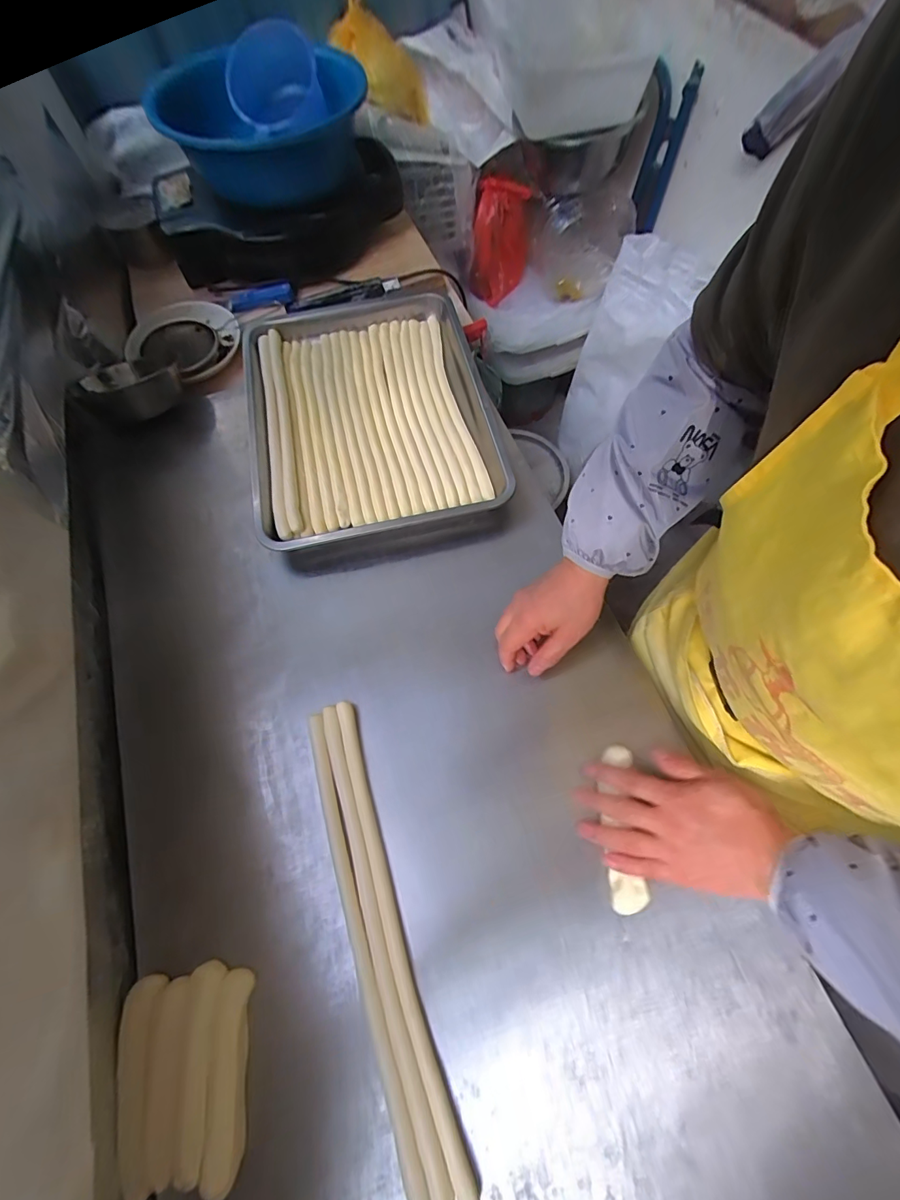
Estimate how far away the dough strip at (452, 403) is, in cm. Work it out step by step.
Opposite edges: (427, 319), (487, 500)
Actual size ≈ 29.2 cm
Size in pixels = √((487 - 427)² + (500 - 319)²) = 191 px
Focal length ≈ 450 px
Depth = focal length · actual size / size in pixels = 450 · 29.2 / 191 = 68.8 cm
